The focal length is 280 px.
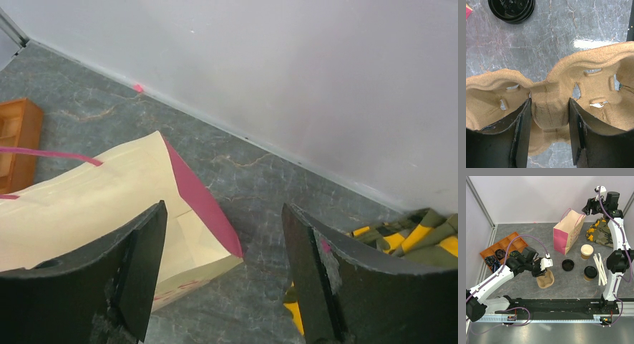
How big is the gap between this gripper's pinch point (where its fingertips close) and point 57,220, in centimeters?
19.3

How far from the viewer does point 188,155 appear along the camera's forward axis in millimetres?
524

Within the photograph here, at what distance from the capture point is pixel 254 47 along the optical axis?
33.7cm

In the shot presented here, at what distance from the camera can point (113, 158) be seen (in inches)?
8.88

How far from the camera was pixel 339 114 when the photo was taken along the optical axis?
355mm

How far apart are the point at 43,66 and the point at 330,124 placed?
2.222ft

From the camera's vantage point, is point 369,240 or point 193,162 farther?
point 193,162

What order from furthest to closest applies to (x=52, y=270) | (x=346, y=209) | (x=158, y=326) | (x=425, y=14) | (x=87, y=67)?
(x=87, y=67) > (x=346, y=209) > (x=158, y=326) > (x=425, y=14) > (x=52, y=270)

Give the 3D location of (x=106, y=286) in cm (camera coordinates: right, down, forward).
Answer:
(-3.3, 3.1, 7.7)

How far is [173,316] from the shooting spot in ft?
1.370

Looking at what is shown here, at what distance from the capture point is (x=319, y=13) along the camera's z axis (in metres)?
0.258

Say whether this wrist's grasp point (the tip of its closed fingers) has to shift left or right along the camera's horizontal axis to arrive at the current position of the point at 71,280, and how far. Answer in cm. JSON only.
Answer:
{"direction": "left", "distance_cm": 3.2}

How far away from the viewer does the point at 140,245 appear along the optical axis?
0.105 m

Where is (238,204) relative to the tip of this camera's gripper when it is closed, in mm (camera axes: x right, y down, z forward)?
(19, 34, 324)

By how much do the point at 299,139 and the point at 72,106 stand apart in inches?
19.17

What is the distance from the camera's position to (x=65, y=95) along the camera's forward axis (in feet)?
2.035

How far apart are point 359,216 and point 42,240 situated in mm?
424

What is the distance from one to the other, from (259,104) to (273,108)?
2.5 cm

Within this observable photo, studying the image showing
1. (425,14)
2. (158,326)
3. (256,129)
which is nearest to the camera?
(425,14)

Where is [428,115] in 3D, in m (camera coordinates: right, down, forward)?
(0.206, -0.058, 0.284)

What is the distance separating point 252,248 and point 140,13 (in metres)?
0.388

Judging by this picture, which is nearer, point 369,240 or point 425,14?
point 425,14

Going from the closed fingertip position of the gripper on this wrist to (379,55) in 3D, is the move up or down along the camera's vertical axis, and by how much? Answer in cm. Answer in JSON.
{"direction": "up", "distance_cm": 13.0}

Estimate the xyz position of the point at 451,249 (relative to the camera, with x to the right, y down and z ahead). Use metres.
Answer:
(0.298, 0.101, 0.368)

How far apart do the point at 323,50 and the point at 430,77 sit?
0.102 metres

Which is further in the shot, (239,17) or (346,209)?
(346,209)

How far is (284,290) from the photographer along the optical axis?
41.4 centimetres
